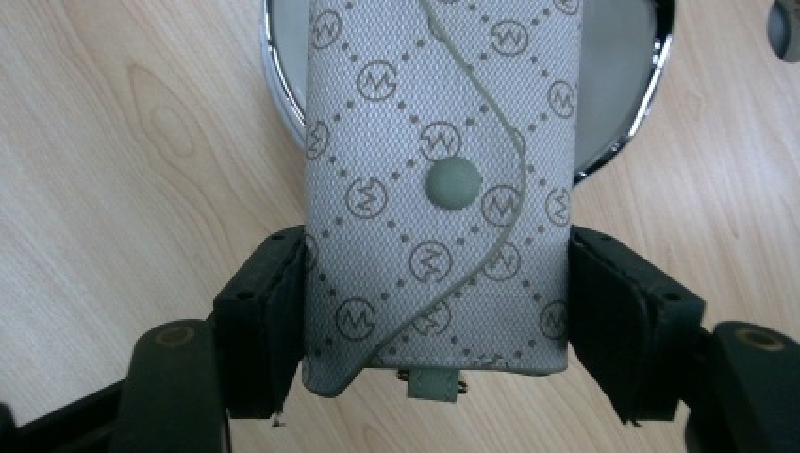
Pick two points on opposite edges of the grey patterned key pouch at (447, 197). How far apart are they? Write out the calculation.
Actual size ~ 4.8 cm
Edge pixels: (308, 193), (568, 201)
Size in the image = sqrt((568 - 308)**2 + (201 - 193)**2) = 260 px
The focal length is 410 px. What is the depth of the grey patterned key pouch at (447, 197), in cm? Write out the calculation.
Distance from the camera = focal length * actual size / size in the image = 410 * 4.8 / 260 = 7.6 cm
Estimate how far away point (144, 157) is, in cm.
18.6
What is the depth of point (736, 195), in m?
0.282
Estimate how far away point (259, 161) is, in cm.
19.9
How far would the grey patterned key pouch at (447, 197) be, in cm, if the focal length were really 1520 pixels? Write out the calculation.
Distance from the camera = focal length * actual size / size in the image = 1520 * 4.8 / 260 = 28.1 cm
